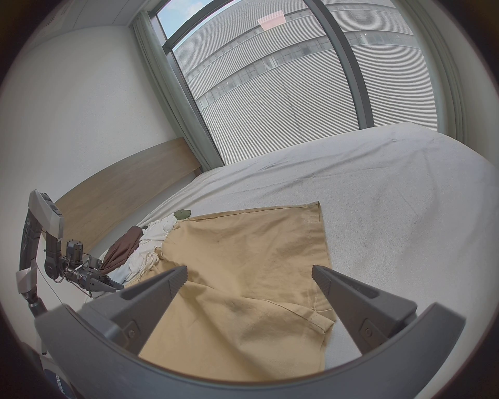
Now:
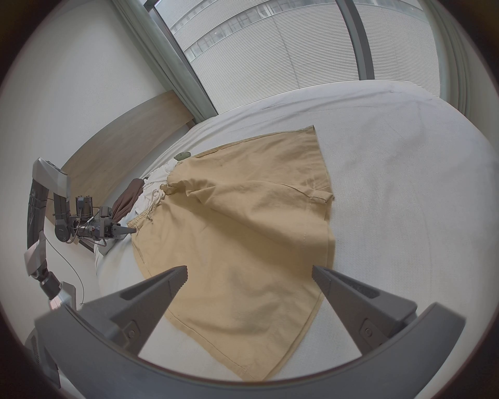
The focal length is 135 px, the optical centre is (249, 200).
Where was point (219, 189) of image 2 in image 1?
[209, 295]
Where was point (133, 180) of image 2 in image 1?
[132, 228]
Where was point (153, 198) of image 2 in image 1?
[146, 260]
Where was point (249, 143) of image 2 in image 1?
[249, 216]
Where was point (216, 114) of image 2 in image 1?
[222, 164]
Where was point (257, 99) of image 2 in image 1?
[261, 152]
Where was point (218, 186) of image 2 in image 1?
[209, 290]
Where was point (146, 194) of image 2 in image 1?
[142, 252]
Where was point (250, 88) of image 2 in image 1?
[255, 141]
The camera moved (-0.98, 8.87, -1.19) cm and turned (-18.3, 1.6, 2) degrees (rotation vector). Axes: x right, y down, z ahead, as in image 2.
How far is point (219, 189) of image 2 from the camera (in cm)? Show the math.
In image 1: (209, 295)
Lens distortion: too large to triangulate
Depth ≈ 19.0 cm
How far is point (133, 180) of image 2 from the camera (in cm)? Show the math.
In image 1: (132, 228)
Lens distortion: too large to triangulate
Depth ≈ 55.1 cm
